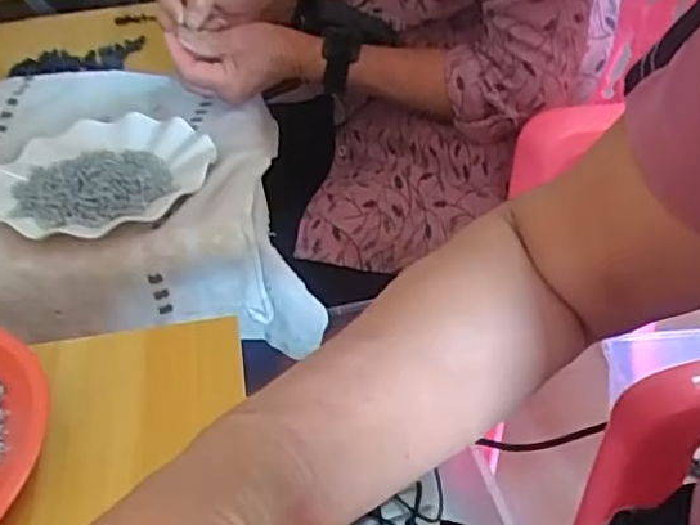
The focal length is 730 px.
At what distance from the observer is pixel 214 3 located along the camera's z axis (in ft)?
2.383

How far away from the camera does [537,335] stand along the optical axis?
339 mm

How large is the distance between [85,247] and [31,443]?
22.1 centimetres

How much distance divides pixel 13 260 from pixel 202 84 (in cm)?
25.8

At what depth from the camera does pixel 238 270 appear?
0.565m

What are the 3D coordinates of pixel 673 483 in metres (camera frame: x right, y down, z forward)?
(0.202, 0.138, 0.464)

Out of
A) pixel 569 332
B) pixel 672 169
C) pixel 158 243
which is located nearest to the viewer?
pixel 672 169

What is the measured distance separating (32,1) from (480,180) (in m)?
0.966

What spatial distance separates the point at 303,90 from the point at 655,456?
56.6 cm

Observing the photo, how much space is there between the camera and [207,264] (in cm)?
55.9

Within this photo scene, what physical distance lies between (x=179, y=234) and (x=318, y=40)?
0.258 meters

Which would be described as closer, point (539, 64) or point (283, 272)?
point (283, 272)

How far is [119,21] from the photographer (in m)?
0.976

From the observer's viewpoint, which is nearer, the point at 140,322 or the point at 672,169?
the point at 672,169

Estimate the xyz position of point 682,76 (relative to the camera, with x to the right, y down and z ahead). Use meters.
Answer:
(0.121, -0.068, 0.272)

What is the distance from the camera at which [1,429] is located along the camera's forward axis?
36.9 cm

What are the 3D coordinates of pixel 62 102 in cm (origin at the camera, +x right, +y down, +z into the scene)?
(-30.2, -16.8, 75.2)

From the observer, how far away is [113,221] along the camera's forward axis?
0.549 m

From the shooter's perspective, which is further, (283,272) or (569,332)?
(283,272)

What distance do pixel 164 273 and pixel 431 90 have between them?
1.035 feet

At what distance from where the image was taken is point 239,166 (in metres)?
0.618

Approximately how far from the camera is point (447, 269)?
336 millimetres

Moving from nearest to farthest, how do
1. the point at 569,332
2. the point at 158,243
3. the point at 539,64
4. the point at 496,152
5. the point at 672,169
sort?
the point at 672,169, the point at 569,332, the point at 158,243, the point at 539,64, the point at 496,152
